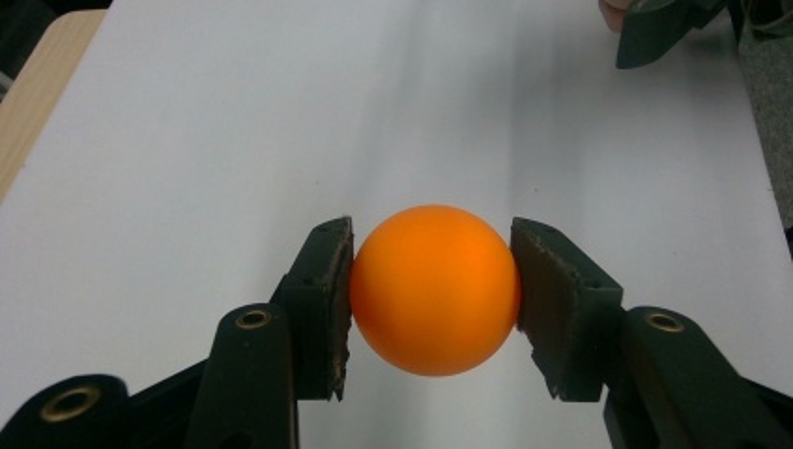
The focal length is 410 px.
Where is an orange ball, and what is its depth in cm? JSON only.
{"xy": [432, 277], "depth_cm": 7.2}
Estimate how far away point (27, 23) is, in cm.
153.3
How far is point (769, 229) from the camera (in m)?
0.206
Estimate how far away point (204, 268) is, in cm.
25.0
